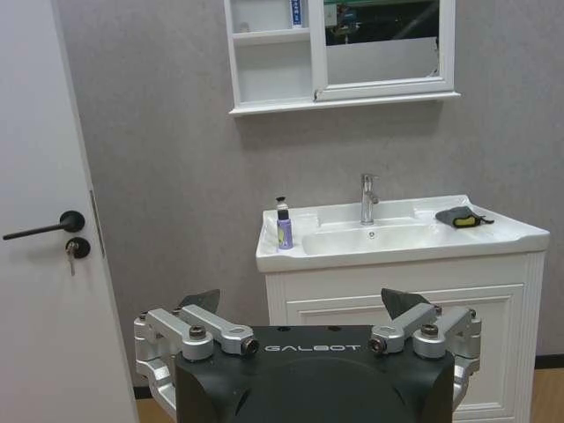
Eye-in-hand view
How far away from the viewer does the small purple bottle at [284, 231] sit? Measure in m.
=> 1.08 metres
Where along the depth axis is the surface at [433, 114], counting from the camera? Measure in m.
=> 1.30 metres
What distance separates the surface at [499, 40] from the camera? Measure in m.
=> 1.25 metres
Order the surface at [99, 300] and the surface at [82, 14] by distance to the camera: which is closest?
=> the surface at [99, 300]
